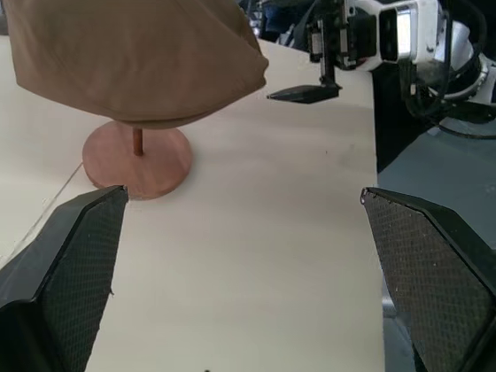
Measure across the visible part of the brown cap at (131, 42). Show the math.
Actual size ≈ 19.7 cm
Edge pixels: (11, 42), (257, 42)
Apparent size = 257 − 11 = 246 px
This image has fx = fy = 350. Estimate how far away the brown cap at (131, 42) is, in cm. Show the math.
Depth = focal length × actual size ÷ apparent size = 350 × 19.7 ÷ 246 = 28.0 cm
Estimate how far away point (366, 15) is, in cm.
34.3
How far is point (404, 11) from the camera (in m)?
0.326
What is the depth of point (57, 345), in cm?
6.3
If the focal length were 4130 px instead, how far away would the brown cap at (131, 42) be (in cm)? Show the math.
Depth = focal length × actual size ÷ apparent size = 4130 × 19.7 ÷ 246 = 330.7 cm
